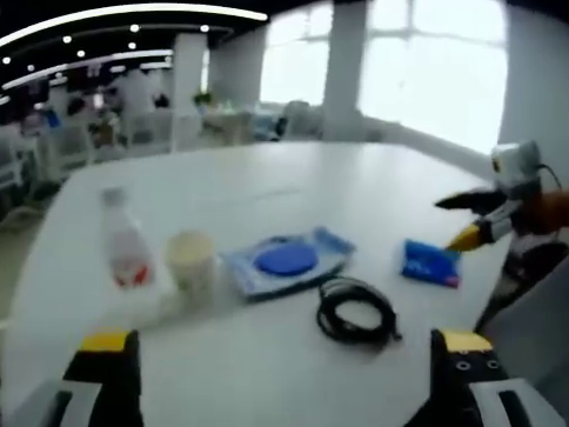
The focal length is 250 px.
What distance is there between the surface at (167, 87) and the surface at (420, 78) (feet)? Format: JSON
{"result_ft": 16.7}

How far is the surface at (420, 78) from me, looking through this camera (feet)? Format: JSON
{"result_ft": 6.9}

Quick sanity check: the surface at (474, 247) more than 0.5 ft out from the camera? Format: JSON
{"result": true}

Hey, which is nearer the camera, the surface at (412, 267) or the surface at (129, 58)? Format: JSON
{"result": "surface at (412, 267)"}

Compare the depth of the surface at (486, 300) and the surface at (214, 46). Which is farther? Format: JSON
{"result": "surface at (214, 46)"}

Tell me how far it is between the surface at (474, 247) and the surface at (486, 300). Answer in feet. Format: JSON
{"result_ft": 0.7}

